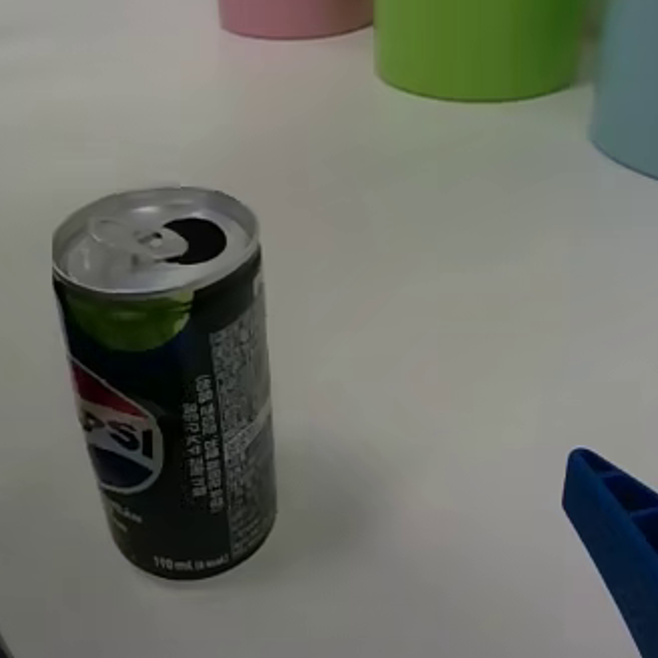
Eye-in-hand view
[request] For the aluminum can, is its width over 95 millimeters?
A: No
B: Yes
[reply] A
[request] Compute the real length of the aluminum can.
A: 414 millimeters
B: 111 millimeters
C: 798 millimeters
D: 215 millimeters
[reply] B
